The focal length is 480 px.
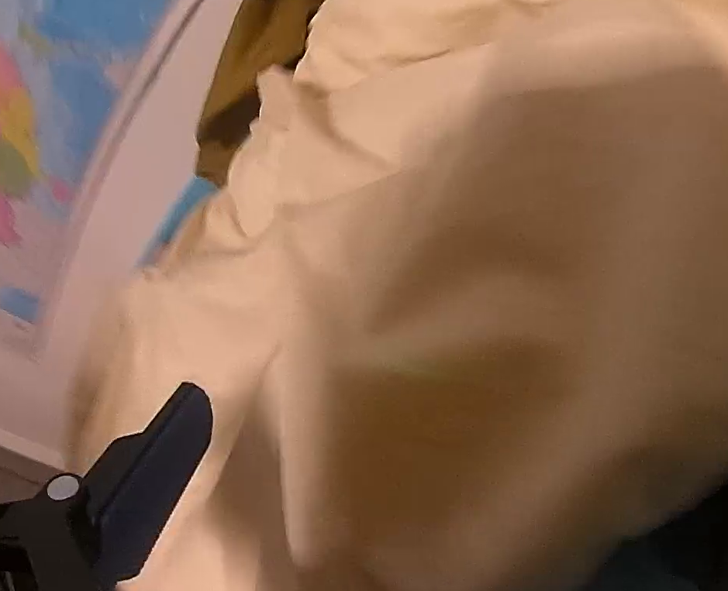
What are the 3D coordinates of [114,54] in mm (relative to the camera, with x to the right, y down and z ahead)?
(-219, -200, 333)

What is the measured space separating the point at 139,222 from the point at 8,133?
0.617 ft

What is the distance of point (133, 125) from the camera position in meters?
0.398

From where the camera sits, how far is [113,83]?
359 millimetres

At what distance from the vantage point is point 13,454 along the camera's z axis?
3.338ft

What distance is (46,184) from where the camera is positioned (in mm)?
449

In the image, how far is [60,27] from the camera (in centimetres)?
29.2

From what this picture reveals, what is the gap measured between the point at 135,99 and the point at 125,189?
0.379ft

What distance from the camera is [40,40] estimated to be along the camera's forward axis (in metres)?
0.296

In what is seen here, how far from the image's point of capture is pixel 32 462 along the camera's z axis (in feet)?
3.422

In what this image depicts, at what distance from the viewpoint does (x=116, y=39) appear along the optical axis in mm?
322

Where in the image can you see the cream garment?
[554,218]

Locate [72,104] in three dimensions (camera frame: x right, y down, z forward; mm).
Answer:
(-281, -173, 368)
